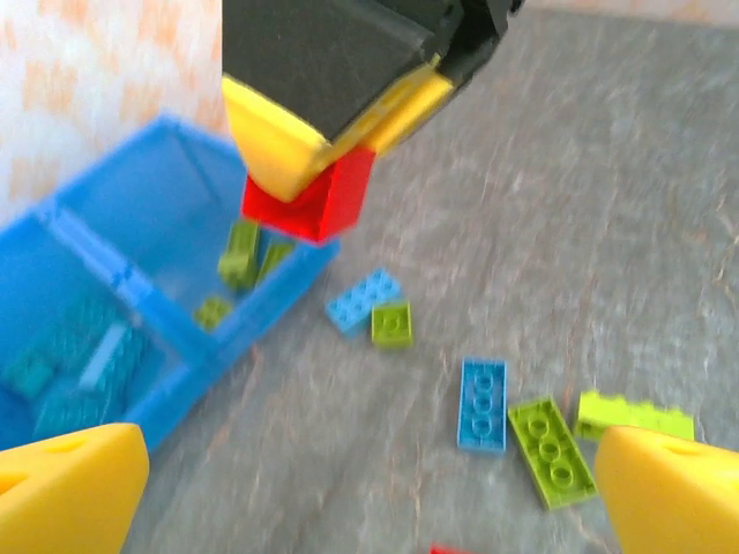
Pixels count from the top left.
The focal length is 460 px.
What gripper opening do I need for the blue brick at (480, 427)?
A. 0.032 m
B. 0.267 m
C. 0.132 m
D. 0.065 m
A
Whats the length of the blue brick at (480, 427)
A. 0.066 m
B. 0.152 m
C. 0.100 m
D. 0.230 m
A
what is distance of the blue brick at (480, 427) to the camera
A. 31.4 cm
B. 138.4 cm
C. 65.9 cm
A
